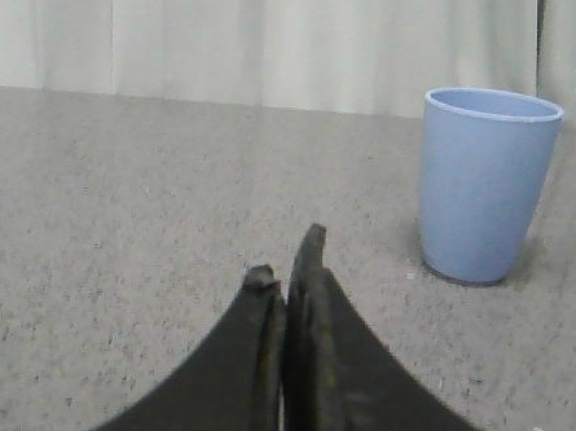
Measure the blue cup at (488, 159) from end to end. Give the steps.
Physical span ≈ 12.3 cm
Endpoints: (478, 284), (495, 91)
Span in the image = √((495 - 478)² + (284 - 91)²) = 194 px
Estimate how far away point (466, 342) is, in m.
0.328
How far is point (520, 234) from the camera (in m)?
0.378
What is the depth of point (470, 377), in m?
0.300
